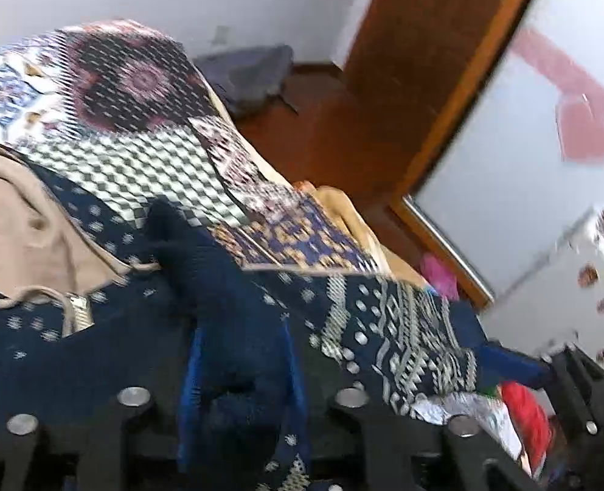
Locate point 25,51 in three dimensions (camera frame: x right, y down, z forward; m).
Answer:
(-0.430, -0.314, 0.412)

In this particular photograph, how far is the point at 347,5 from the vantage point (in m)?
1.833

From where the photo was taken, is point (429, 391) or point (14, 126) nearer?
point (429, 391)

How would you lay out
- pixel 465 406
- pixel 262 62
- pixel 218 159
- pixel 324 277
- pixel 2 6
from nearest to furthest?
pixel 465 406, pixel 324 277, pixel 218 159, pixel 2 6, pixel 262 62

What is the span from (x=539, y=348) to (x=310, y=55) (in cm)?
189.0

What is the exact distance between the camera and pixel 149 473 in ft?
0.203

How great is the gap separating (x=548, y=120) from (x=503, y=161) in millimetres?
208

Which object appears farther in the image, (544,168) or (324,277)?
(544,168)

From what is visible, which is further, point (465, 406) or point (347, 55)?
point (347, 55)

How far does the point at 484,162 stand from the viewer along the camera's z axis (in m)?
1.090

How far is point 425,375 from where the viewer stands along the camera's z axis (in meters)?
0.307

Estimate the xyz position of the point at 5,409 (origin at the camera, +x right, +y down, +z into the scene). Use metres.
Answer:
(-0.206, 0.122, 0.184)

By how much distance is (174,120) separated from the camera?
545 millimetres

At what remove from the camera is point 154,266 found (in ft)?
1.047

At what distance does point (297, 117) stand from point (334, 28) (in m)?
0.707

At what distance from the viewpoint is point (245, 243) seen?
43.0cm

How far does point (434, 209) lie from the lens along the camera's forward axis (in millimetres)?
1298

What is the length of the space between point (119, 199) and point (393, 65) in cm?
185.9

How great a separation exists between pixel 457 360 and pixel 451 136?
1.003 metres

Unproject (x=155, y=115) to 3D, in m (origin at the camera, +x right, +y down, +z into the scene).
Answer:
(-0.227, -0.207, 0.530)

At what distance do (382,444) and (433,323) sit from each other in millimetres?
350

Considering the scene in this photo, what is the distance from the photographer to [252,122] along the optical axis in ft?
5.115

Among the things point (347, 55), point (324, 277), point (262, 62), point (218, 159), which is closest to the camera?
point (324, 277)
